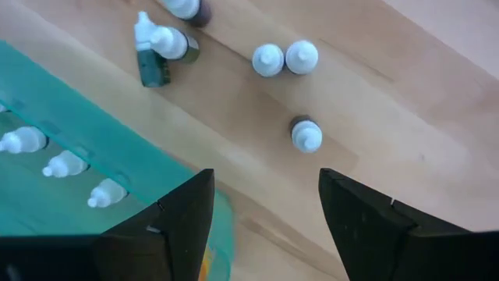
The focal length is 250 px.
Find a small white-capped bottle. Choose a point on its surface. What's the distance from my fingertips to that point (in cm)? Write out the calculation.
Where the fingertips would meet: pixel (272, 181), depth ≈ 10.9 cm
Small white-capped bottle: pixel (302, 53), depth ≈ 12.9 cm
Forward = object depth - fingertip depth = 12.9 - 10.9 = 2.0 cm
Right of the fingertips ≈ 1.7 cm
Down from the fingertips ≈ -6.2 cm
Straight-line distance = √(forward² + right² + down²) = √(2.0² + 1.7² + (-6.2)²) = 6.7 cm
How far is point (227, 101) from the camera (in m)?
0.182
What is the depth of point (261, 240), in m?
0.203
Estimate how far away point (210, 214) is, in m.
0.096
